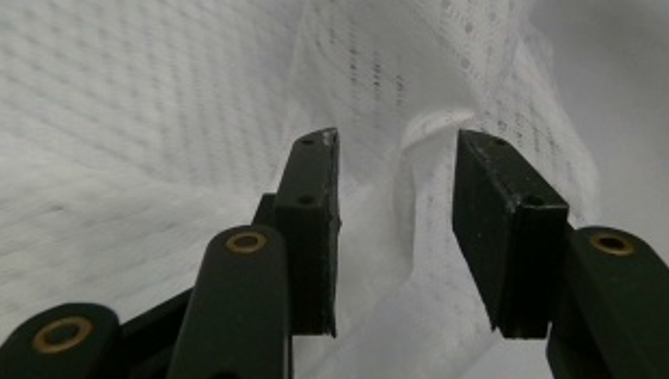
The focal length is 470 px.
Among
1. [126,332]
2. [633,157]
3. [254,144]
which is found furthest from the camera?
[633,157]

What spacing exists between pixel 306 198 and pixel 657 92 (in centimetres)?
27.4

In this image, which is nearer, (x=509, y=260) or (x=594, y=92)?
(x=509, y=260)

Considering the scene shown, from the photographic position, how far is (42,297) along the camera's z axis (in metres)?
0.127

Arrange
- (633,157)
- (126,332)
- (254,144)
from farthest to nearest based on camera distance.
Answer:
1. (633,157)
2. (254,144)
3. (126,332)

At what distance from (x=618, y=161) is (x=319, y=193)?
21.0cm

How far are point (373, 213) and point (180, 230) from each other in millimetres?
59

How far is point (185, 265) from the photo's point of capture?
141mm

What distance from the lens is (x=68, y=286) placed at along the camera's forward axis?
130 millimetres

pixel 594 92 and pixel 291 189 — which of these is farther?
pixel 594 92

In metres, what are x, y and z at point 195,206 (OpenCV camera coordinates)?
(-0.043, 0.005, 0.148)

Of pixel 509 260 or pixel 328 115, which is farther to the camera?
pixel 328 115

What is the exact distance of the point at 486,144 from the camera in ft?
0.324

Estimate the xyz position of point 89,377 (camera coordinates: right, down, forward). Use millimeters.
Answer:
(-27, 21, 55)

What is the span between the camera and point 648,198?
0.232 m

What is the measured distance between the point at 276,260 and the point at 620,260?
5.1 cm

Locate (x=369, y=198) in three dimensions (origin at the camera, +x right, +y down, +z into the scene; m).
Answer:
(0.012, 0.003, 0.156)

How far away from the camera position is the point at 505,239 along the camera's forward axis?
3.07 inches

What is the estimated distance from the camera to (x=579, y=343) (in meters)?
0.073

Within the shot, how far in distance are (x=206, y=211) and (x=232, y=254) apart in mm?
81

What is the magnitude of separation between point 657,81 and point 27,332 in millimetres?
321

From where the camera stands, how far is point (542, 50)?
236mm

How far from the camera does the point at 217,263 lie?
0.070 meters
